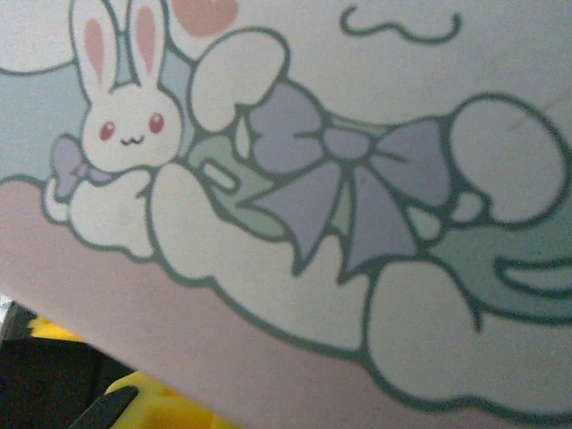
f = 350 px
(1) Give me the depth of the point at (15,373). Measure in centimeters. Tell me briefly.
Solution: Maybe 15.1 centimeters.
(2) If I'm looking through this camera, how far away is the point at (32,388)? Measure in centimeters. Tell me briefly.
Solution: Estimated at 15.3 centimeters.
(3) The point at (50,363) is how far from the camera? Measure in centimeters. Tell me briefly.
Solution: 16.0 centimeters or so.
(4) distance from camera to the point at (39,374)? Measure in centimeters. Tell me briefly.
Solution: Maybe 15.6 centimeters.
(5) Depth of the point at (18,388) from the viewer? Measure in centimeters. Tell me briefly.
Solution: Somewhere near 15.1 centimeters.
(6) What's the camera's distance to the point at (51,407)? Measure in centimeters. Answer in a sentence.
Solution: The depth is 15.7 centimeters.
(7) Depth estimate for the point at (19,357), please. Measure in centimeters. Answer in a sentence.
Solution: The camera is 15.3 centimeters from the point at (19,357).
